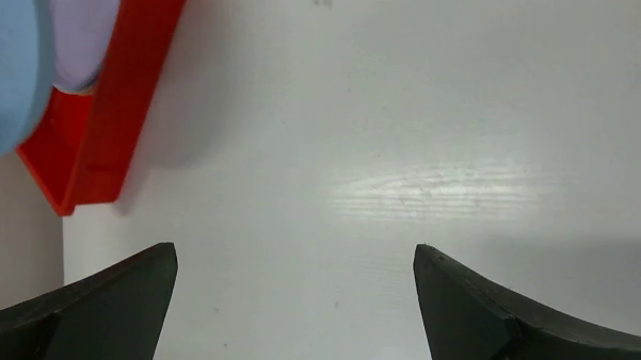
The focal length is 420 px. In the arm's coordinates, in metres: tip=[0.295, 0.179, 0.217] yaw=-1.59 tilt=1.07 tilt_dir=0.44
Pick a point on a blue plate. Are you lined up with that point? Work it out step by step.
Blue plate: at (6, 54)
Spot straight below the gripper: (473, 235)
Offset right in the image ≈ -0.347 m
Offset up in the image ≈ 0.158 m
Image right, in the arm's axes = (cos(yaw), sin(yaw)) = (cos(-1.59), sin(-1.59)) = (-0.019, -1.000)
Image up, in the arm's axes = (-sin(yaw), cos(yaw)) = (1.000, -0.019)
Move = offset right × image right + offset up × image up = -0.347 × (-0.019, -1.000) + 0.158 × (1.000, -0.019) = (0.165, 0.344) m
Target = tip + move = (0.295, 0.179) + (0.165, 0.344) = (0.460, 0.523) m
Distance to move = √(0.165² + 0.344²) = 0.382 m
Lined up (within 0.02 m)? 0.382 ≥ 0.02, so no
